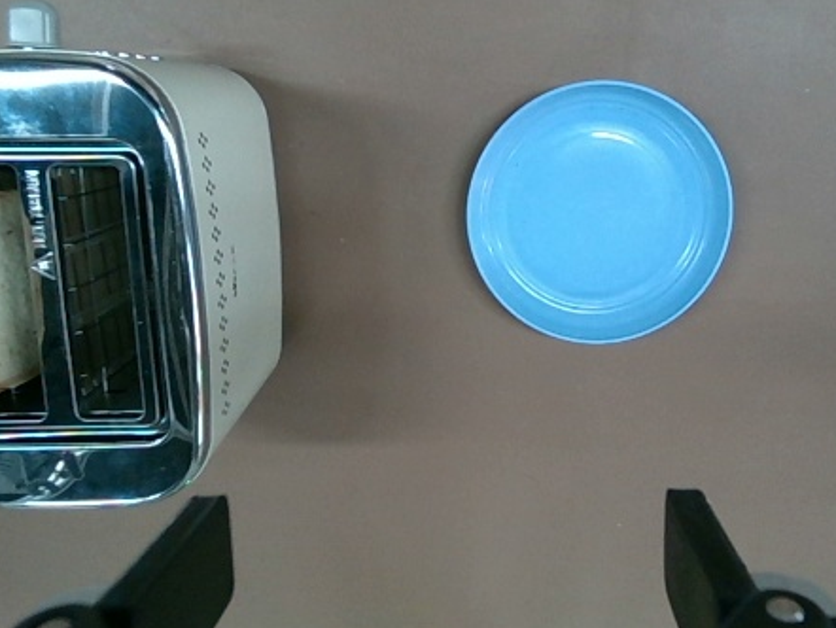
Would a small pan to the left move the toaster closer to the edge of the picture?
no
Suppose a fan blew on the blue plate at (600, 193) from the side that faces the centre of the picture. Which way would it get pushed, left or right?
right
